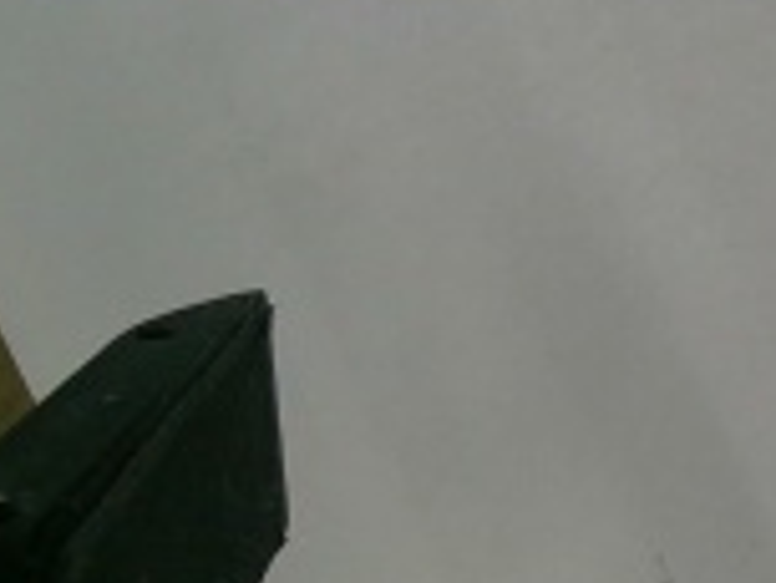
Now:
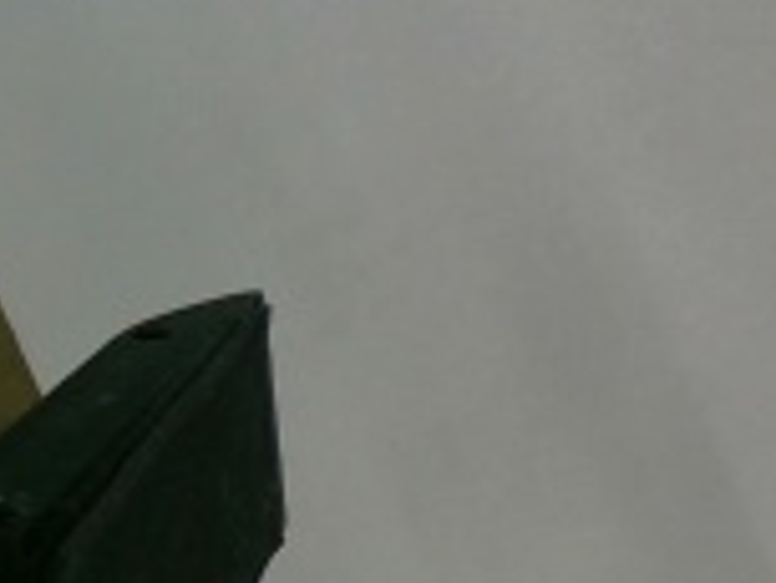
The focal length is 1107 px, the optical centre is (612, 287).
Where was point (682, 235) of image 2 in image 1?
[640, 139]
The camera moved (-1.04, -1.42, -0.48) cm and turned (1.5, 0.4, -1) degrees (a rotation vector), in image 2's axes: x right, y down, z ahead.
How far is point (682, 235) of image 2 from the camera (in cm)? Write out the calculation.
Match in image 1: (640, 139)
Lens distortion: small
With the camera's turn undone = (640, 139) rotated by (-1.5, -0.4, 1) degrees = (635, 169)
Disparity in y = 169 - 235 = -66 px
Pixels from centre = 169 - 287 = -118 px
Depth = (focal length * move down - pixels from centre * move ahead) / disparity = (1107 * (-1.42) - (-118) * (-0.48)) / (-66) = (-1571.94 - 56.64) / (-66) = -1628.58 / (-66) = 24.7 cm
